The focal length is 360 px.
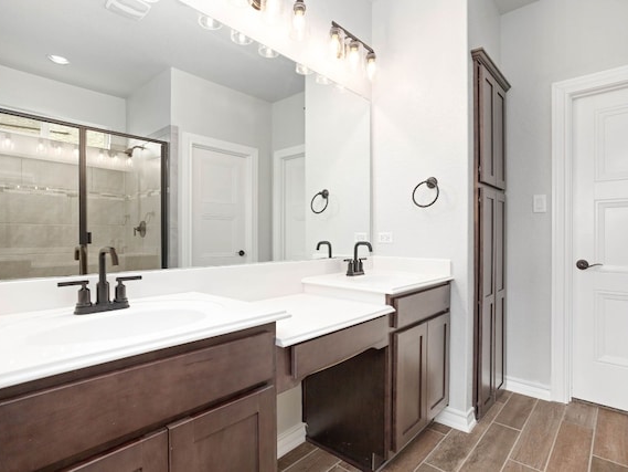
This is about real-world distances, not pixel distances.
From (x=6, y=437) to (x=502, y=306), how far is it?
2.59 metres

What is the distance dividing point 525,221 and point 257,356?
222cm

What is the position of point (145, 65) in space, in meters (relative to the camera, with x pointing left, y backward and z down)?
(0.64, -1.38, -0.64)

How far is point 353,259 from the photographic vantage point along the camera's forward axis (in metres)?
2.15

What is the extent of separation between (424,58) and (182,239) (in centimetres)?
177

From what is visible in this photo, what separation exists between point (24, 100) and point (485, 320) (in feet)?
7.69

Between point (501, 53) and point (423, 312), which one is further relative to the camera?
point (501, 53)

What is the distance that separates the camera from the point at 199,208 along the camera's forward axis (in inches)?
59.1

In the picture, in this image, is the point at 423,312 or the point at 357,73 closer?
the point at 423,312

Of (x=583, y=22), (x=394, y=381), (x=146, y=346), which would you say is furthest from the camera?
(x=583, y=22)

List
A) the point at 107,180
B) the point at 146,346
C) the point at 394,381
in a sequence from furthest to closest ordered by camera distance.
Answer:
the point at 394,381 → the point at 107,180 → the point at 146,346

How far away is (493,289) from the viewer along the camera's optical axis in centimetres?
228

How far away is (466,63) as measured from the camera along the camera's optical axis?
6.60 feet

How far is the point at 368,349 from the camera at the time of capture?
162 centimetres

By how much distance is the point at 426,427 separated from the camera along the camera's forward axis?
2.02 metres

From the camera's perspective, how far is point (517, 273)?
98.9 inches

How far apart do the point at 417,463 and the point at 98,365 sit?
158 centimetres

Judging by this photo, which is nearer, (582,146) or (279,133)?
(279,133)

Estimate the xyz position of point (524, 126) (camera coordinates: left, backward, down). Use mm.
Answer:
(-1454, -2476, -753)

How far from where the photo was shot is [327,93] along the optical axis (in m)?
2.14

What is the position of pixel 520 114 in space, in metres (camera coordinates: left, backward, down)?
(-1.44, -2.50, -0.84)

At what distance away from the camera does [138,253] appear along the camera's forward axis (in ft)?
4.35

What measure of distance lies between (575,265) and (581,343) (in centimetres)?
50
